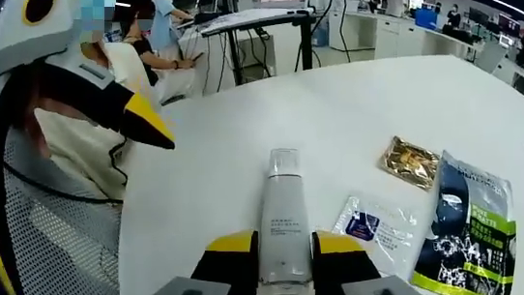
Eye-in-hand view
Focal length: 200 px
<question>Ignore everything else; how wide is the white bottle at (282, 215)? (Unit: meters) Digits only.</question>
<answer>0.028</answer>
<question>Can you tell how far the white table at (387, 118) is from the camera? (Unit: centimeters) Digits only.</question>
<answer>26.4</answer>
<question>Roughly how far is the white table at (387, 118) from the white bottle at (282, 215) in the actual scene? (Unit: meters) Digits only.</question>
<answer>0.220</answer>
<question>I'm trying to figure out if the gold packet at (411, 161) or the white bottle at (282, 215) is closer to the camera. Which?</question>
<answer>white bottle</answer>
